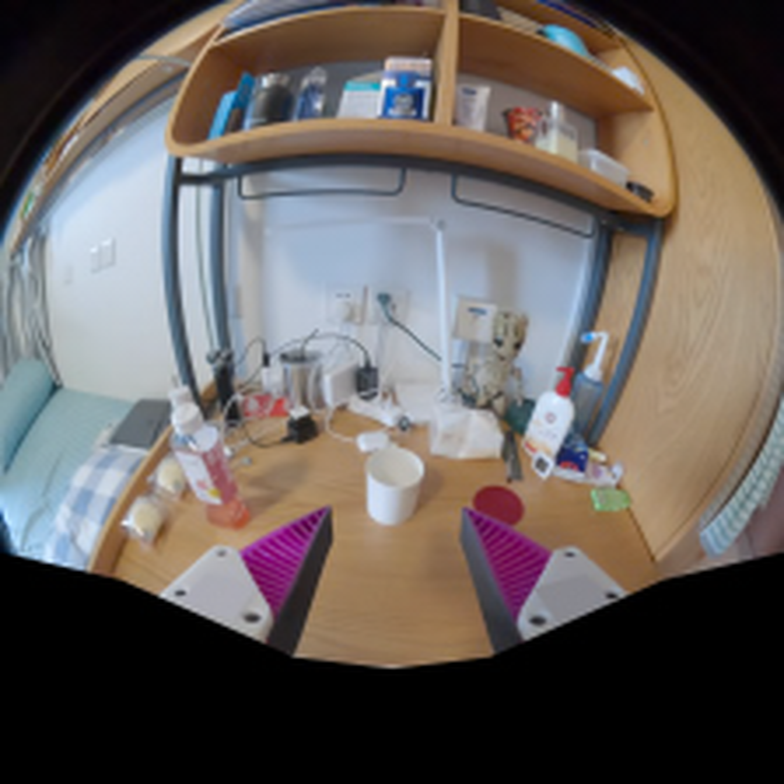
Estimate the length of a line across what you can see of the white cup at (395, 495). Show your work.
Physical size ≈ 11.0 cm
Opposite edges: (395, 446), (395, 523)
Apparent size = 523 − 446 = 77 px
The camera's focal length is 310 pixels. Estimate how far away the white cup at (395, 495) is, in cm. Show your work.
Depth = focal length × physical size ÷ apparent size = 310 × 11.0 ÷ 77 = 44.3 cm
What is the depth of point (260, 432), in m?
0.550
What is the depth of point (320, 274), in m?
0.596
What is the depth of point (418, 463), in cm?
40.6
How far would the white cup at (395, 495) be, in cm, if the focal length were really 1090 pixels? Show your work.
Depth = focal length × physical size ÷ apparent size = 1090 × 11.0 ÷ 77 = 155.7 cm
